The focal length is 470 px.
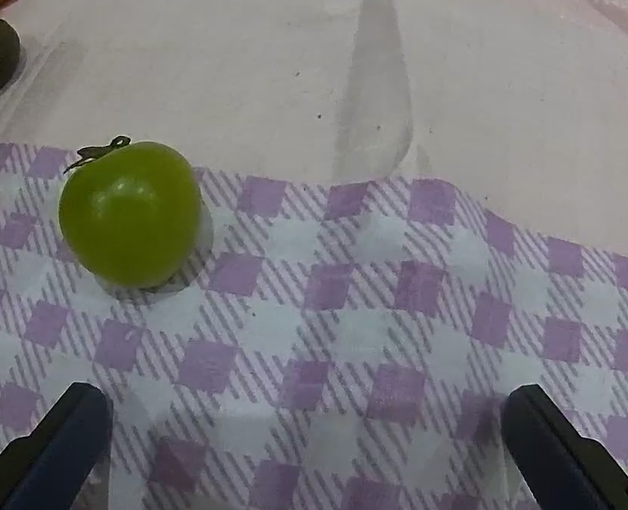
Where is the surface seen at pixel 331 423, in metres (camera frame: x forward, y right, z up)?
(0.103, 0.004, -0.039)

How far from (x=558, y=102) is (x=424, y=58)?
2.10 inches

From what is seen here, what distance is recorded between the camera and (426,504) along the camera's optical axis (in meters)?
0.09

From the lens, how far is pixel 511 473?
0.10 m

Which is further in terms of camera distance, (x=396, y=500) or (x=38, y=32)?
(x=38, y=32)

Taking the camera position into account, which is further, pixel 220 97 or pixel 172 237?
pixel 220 97

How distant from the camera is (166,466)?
0.336 feet

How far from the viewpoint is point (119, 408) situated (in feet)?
0.35

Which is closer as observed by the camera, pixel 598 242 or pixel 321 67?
pixel 598 242

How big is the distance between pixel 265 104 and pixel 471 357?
0.10 meters

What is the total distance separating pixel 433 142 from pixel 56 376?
130 millimetres

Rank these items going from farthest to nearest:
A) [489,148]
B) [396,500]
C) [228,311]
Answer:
1. [489,148]
2. [228,311]
3. [396,500]

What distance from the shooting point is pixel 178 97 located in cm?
15.0

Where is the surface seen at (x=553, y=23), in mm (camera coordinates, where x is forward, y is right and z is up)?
(172, 108, 104)

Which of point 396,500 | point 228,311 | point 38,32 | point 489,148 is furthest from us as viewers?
point 38,32

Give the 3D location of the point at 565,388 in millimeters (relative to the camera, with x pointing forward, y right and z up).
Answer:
(110, 68, -36)

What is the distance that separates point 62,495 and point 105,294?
6.0 cm

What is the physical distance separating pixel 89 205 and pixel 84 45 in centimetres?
11.0

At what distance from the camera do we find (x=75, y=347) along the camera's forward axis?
114mm

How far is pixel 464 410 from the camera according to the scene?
0.341 ft

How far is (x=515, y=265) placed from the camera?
0.406ft

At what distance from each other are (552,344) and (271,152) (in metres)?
0.10

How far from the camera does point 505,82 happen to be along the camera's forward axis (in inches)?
6.04
